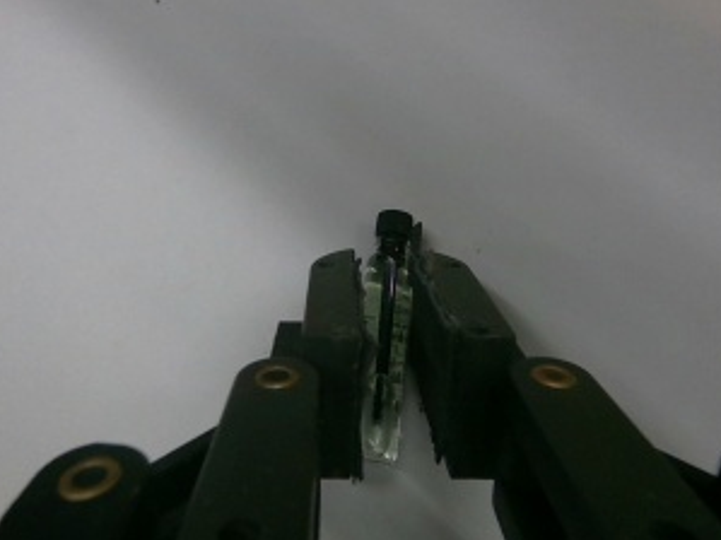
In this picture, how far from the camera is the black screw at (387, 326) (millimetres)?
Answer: 89 millimetres, roughly.
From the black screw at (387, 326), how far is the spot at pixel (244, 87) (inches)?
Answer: 3 inches
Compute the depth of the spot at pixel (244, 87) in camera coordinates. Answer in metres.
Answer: Somewhere near 0.13 metres.
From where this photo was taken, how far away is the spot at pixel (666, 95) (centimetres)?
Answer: Looks like 13 centimetres.
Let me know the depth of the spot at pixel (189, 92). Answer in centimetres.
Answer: Approximately 13 centimetres.
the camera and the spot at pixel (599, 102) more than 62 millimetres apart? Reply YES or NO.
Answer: YES
